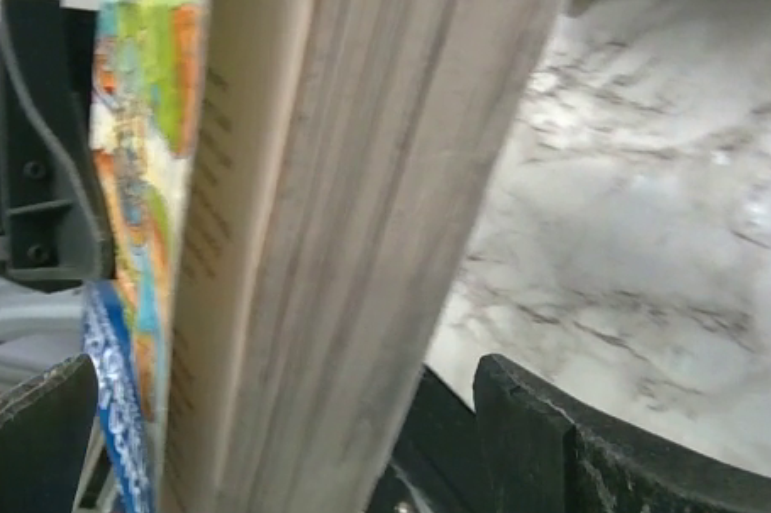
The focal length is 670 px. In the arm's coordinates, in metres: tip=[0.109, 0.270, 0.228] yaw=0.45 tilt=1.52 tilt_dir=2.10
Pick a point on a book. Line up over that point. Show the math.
Book: at (383, 9)
Where the gripper would land: (282, 372)
Gap right in the picture ≈ 0.079 m
Gap up in the picture ≈ 0.009 m
Picture right, in the arm's axes = (cos(yaw), sin(yaw)) = (cos(0.45), sin(0.45)) = (0.900, 0.435)
Picture up, in the arm's axes = (-sin(yaw), cos(yaw)) = (-0.435, 0.900)
Move = gap right × picture right + gap up × picture up = 0.079 × (0.900, 0.435) + 0.009 × (-0.435, 0.900) = (0.067, 0.042) m
Goal = tip + move = (0.109, 0.270) + (0.067, 0.042) = (0.176, 0.312) m
Length of the move = √(0.067² + 0.042²) = 0.079 m
Lined up to begin with (within 0.02 m)? 0.079 ≥ 0.02, so no
